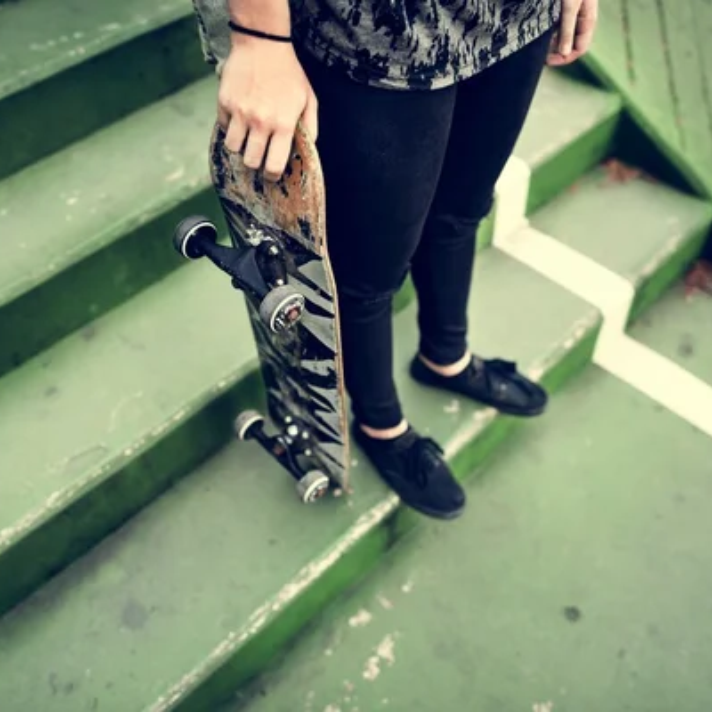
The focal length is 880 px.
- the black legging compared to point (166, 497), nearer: the black legging
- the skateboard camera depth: 1.3 metres
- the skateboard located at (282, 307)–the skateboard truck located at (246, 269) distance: 0.1 metres
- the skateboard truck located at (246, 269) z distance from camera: 1.4 metres
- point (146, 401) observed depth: 1.8 metres
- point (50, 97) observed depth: 1.9 metres
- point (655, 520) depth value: 2.0 metres
